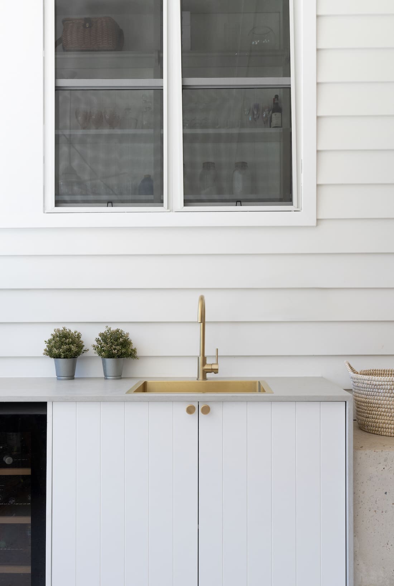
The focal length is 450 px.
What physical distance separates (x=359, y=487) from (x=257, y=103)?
1.60 m

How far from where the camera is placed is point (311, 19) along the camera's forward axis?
1.97m

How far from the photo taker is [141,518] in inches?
59.0

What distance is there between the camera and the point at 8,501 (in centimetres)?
155

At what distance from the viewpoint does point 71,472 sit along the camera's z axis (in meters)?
1.52

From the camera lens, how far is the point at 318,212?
198cm

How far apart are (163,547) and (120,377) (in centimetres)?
67

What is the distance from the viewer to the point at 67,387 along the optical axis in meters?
1.71

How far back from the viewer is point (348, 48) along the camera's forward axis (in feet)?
6.47

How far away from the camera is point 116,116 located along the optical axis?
6.61 ft

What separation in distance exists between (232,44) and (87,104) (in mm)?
700

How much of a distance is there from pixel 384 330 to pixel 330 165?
2.50 feet

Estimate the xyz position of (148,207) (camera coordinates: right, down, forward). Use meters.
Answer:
(-0.21, -0.38, 2.00)

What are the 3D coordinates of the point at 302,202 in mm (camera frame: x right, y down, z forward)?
(460, -397, 1978)

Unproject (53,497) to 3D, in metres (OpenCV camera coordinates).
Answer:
(-0.48, 0.69, 1.52)

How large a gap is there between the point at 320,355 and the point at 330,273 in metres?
0.36

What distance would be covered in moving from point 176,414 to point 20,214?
113 cm

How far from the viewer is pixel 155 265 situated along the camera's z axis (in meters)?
1.98
